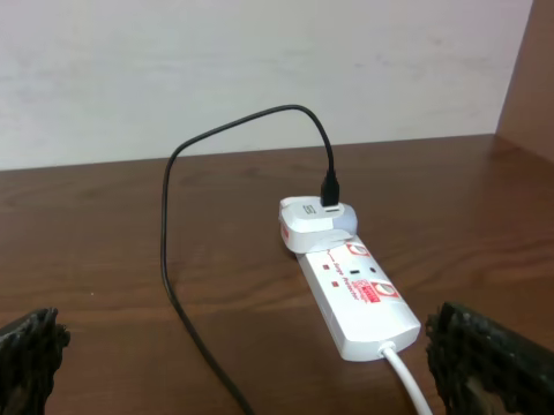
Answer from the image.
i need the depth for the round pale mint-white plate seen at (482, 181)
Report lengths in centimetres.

No round pale mint-white plate in this image.

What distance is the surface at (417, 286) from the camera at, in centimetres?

36 cm.

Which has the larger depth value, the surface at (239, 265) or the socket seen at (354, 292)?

The surface at (239, 265).

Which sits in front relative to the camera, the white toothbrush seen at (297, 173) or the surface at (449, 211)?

No white toothbrush visible.

